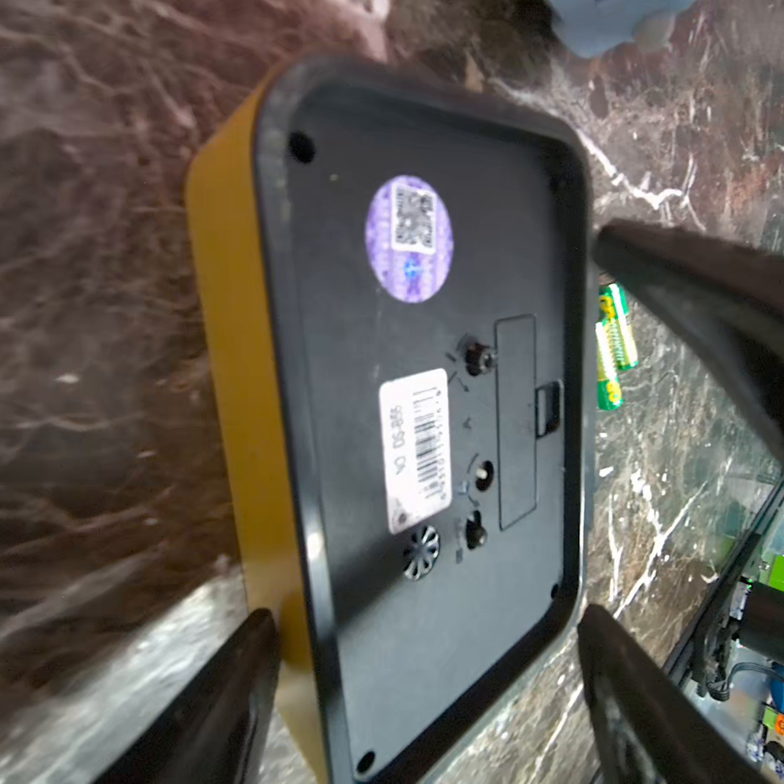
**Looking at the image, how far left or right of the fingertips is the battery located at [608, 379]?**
3.5 inches to the right

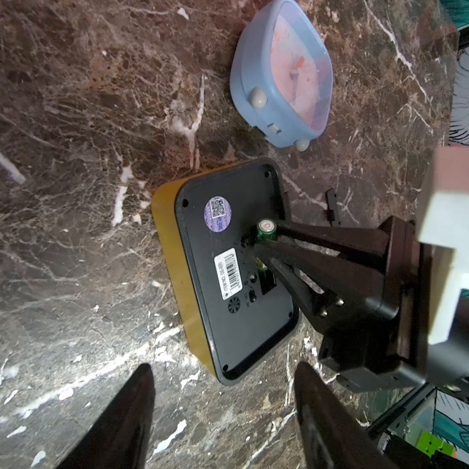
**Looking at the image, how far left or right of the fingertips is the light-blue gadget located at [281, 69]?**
1.9 inches to the right

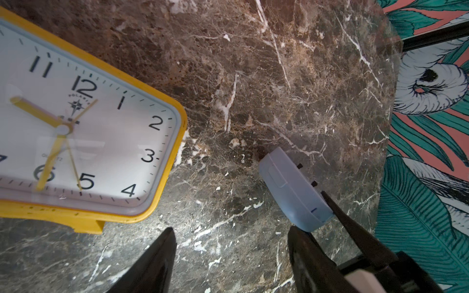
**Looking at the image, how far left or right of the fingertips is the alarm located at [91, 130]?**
3.9 inches to the left

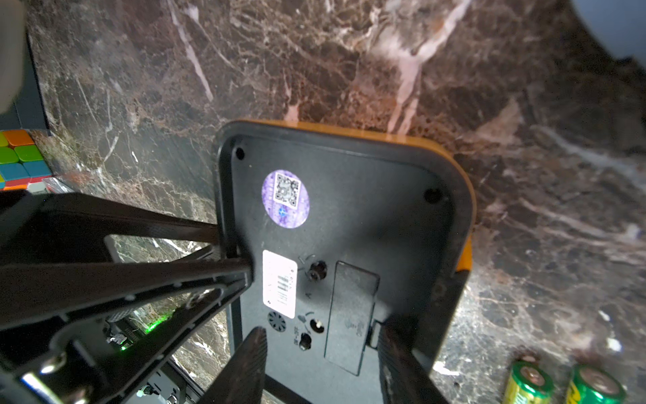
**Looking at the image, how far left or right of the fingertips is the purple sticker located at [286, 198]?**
0.6 inches to the left

